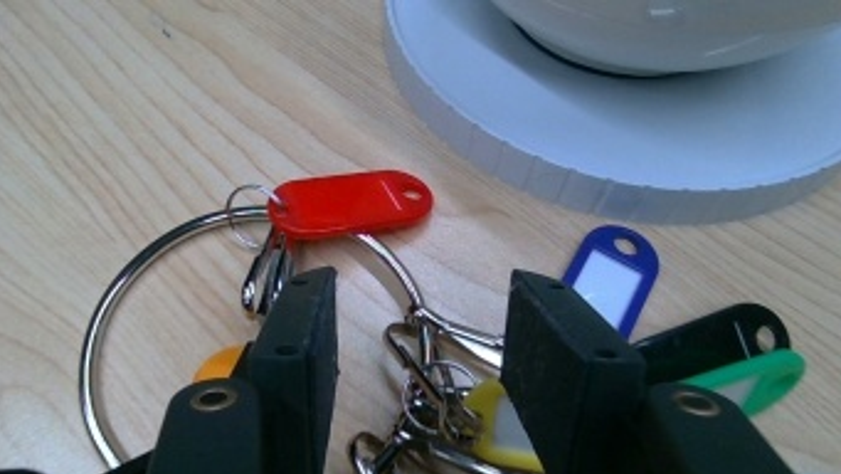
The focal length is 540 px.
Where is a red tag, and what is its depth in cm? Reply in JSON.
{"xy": [371, 203], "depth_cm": 14.9}
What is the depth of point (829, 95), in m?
0.159
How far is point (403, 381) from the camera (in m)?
0.133
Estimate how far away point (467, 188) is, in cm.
16.0
